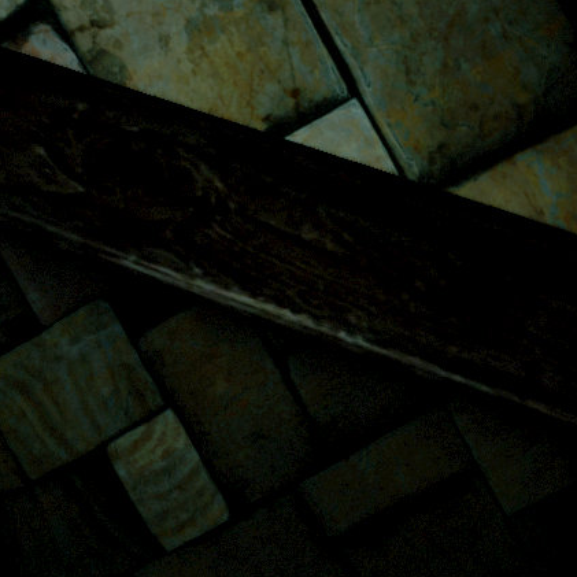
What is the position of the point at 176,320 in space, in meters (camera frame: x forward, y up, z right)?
(1.44, -0.10, -0.38)

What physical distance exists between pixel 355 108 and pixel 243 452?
3.79 feet

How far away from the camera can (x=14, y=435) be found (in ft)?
4.75

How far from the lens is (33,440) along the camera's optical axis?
1.45 meters

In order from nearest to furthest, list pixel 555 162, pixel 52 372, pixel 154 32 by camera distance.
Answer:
pixel 154 32, pixel 555 162, pixel 52 372

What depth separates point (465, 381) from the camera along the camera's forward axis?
0.89m

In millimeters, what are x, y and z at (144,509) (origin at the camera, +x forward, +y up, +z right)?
(1497, -746, -496)

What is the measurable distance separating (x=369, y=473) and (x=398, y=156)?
3.66ft

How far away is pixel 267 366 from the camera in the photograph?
1.47m

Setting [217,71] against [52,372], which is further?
[52,372]

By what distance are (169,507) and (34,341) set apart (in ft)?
2.36

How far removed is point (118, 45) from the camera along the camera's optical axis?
0.76 m

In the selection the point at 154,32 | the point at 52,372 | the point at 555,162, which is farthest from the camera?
the point at 52,372

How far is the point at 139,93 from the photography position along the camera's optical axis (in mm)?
957

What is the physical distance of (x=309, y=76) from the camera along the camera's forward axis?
778 millimetres

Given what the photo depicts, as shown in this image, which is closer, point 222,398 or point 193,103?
point 193,103

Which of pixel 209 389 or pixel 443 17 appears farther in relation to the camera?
pixel 209 389

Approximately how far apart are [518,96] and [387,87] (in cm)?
23

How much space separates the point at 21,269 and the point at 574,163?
1.52m

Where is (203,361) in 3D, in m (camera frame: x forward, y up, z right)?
(1.45, -0.24, -0.29)

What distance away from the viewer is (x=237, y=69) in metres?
0.77

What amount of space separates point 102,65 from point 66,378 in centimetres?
107

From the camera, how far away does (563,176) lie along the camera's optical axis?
2.68ft
